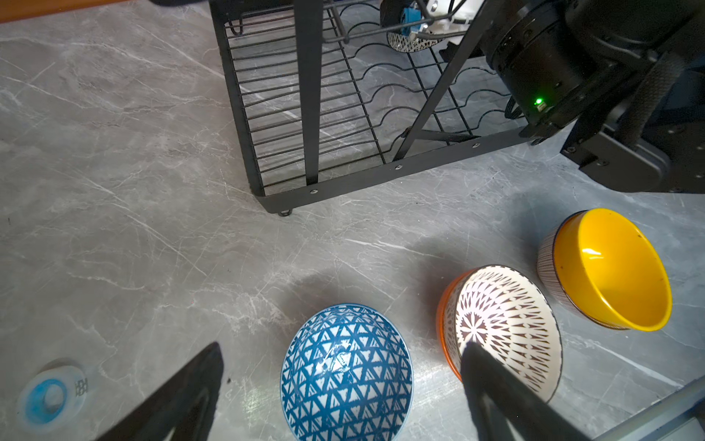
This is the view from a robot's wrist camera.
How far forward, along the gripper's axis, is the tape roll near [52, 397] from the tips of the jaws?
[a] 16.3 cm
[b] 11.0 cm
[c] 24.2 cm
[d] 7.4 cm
d
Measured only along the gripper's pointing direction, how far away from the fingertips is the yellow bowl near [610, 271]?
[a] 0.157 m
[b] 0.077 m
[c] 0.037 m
a
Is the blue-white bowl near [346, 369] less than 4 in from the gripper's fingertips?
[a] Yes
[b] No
b
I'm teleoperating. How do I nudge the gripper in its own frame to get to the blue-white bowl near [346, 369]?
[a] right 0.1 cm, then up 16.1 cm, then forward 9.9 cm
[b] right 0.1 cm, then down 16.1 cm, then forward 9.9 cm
b
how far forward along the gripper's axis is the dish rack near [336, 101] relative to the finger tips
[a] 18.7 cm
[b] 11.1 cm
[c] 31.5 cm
c
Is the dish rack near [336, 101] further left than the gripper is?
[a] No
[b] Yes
b
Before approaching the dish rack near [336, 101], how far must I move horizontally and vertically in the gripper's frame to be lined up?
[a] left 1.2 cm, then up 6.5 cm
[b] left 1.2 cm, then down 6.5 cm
a
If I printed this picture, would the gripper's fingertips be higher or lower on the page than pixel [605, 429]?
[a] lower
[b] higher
b
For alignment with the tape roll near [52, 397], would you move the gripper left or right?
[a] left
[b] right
a
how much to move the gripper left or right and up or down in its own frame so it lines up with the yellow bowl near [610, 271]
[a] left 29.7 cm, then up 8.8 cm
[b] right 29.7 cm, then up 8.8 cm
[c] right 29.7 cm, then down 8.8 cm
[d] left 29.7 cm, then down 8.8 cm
c
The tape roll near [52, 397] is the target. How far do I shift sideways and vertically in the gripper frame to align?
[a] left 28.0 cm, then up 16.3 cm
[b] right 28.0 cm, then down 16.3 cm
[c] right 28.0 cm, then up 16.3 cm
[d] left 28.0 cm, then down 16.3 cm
d
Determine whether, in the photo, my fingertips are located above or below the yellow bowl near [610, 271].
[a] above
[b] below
b
